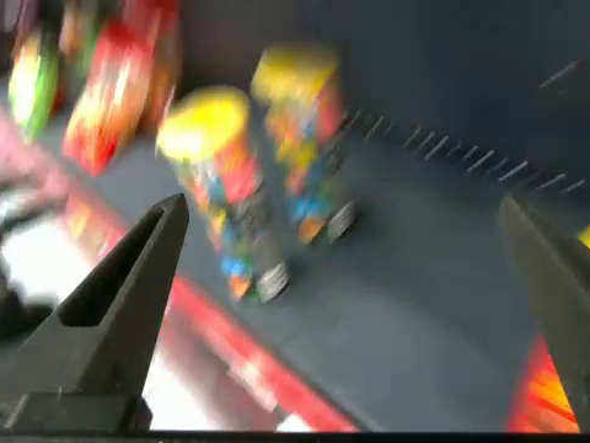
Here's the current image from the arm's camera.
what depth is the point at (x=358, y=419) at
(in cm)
33.5
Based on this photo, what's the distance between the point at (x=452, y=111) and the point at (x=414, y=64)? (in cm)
7.2
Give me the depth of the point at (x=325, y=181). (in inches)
16.4
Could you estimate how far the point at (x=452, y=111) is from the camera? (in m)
0.475
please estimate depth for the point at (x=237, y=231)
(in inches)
14.3
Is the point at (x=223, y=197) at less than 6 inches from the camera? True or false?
false
